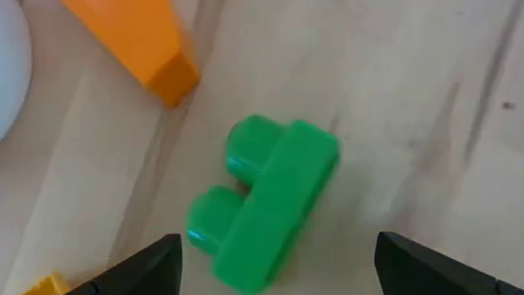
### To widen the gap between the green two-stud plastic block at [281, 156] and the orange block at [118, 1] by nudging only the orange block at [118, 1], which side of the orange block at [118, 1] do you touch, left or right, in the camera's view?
Right

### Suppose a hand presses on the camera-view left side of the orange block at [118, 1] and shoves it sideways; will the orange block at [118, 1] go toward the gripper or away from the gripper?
Toward the gripper

